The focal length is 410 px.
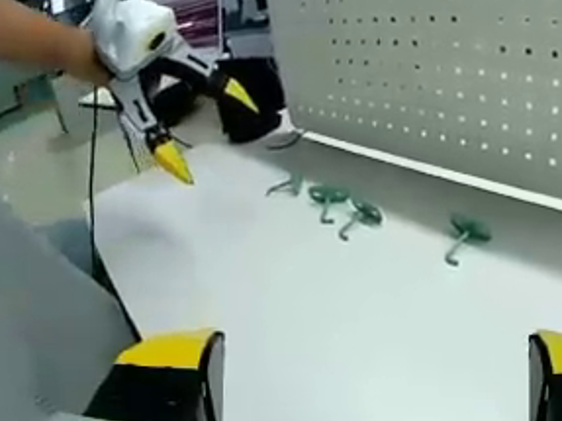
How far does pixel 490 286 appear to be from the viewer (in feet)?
0.945

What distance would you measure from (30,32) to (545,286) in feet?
1.763

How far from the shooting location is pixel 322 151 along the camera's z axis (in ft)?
1.906

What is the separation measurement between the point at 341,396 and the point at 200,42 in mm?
804

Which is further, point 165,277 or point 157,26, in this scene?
point 165,277

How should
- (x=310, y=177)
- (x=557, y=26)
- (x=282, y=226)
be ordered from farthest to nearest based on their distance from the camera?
(x=310, y=177) > (x=282, y=226) > (x=557, y=26)

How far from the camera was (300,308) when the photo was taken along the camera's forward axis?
1.087 feet

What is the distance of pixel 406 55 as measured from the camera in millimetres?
402

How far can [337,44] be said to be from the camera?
0.479 metres

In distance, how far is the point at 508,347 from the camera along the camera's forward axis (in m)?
0.237

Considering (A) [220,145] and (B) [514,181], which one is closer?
(B) [514,181]

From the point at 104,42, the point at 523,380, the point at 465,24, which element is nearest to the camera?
the point at 523,380

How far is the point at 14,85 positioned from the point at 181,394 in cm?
686.9

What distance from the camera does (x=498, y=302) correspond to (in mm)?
273

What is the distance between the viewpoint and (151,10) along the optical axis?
13.72 inches

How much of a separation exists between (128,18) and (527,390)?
1.412 feet

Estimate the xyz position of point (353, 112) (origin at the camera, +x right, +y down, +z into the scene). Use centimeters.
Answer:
(9.3, -12.6, 51.9)

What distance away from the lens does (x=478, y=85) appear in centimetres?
34.6

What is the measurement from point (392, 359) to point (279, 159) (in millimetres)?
379

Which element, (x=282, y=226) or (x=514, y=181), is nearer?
(x=514, y=181)

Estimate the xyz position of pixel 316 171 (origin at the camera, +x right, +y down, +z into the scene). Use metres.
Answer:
(0.046, -0.051, 0.534)

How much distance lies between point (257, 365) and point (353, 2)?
38.5 centimetres

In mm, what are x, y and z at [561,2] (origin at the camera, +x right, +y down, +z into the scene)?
(214, -159, 238)
